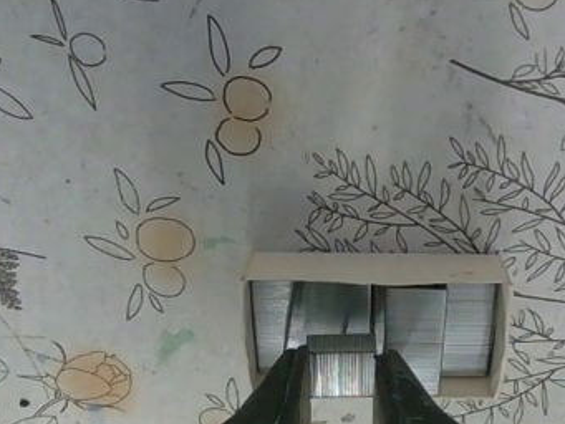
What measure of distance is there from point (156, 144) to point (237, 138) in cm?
1.7

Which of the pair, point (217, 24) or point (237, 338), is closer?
point (217, 24)

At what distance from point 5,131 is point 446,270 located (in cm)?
9.4

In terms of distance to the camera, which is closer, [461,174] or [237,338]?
[461,174]

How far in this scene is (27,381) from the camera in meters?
0.179

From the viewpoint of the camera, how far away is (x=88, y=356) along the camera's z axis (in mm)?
174

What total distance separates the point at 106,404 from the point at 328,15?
0.108 m

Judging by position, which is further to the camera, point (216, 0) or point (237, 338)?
point (237, 338)

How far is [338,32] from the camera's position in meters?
0.138

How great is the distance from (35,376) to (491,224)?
0.115 m

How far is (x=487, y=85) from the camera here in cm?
13.9

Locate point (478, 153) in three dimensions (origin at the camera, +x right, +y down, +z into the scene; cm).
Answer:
(4.0, -1.2, 14.4)

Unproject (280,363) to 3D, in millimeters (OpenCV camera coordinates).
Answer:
(0, 28, 132)

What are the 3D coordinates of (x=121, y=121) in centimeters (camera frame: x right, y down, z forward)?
(-3.2, -1.8, 15.0)

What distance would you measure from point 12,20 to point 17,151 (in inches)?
1.04

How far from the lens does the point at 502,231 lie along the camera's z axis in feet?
0.493

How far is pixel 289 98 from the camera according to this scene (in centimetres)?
14.4

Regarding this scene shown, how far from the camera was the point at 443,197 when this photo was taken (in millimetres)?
149

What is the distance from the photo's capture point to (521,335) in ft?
0.524

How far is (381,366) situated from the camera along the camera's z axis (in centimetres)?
12.9

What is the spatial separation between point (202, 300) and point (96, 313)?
26mm
